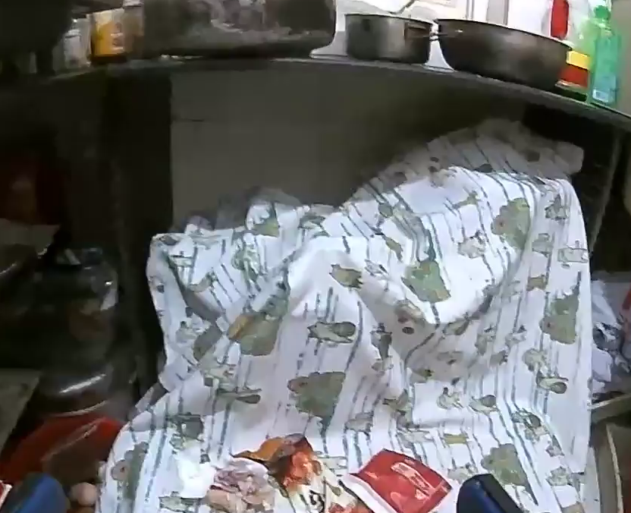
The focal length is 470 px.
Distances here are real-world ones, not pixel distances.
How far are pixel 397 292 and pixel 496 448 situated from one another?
0.294m

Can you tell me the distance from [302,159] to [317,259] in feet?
1.588

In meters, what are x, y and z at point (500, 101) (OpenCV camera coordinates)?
(0.390, -0.336, 0.889)

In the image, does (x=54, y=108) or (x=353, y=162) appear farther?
(x=353, y=162)

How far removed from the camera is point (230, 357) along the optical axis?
0.484m

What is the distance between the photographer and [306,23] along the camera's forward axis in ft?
1.653

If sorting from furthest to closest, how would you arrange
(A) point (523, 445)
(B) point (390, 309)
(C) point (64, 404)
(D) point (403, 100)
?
1. (D) point (403, 100)
2. (C) point (64, 404)
3. (A) point (523, 445)
4. (B) point (390, 309)

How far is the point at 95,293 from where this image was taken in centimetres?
60.6

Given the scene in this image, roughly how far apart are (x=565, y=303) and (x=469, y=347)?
20.1cm

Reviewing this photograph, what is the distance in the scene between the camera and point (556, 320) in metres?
0.655

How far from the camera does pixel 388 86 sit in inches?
34.58

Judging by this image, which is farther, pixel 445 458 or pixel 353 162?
pixel 353 162

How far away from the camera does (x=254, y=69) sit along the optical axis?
52.8 cm

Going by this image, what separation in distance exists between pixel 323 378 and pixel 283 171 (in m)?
0.520

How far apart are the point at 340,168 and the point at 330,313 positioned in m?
0.506

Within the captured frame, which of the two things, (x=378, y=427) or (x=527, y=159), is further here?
(x=527, y=159)

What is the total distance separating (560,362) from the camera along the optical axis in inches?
25.54

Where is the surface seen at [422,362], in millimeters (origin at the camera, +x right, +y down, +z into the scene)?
(143, 136, 596)

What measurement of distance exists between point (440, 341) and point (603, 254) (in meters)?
0.554

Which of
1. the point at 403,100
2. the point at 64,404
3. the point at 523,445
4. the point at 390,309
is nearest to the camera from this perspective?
the point at 390,309

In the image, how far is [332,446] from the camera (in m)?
0.579

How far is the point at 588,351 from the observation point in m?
0.627

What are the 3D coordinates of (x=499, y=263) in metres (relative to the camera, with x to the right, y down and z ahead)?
(0.239, 0.002, 0.572)
